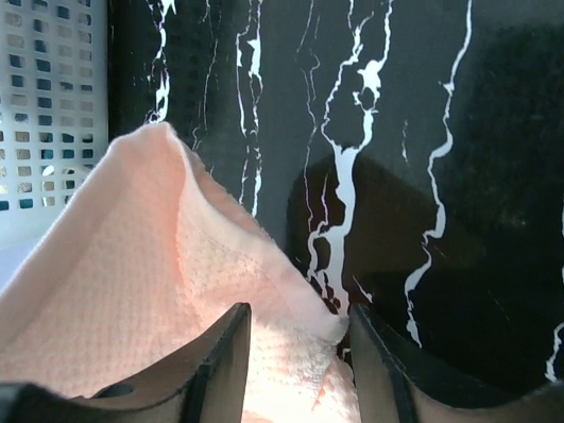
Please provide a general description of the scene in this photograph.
A pale pink cloth lies at the lower left, with part of it positioned between the dark fingers of a gripper. The surface beneath is black with white, marble-like veins. A light-coloured item with rows of rectangular holes is partly visible at the upper left.

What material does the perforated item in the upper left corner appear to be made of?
Light-coloured plastic

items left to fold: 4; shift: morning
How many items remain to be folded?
There are 4 items left to fold.

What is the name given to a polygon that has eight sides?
A polygon with eight sides is called an octagon.

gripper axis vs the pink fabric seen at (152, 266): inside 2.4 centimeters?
No.

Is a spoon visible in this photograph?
No, there is no spoon visible.

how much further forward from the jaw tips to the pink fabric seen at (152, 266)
1.8 centimeters.

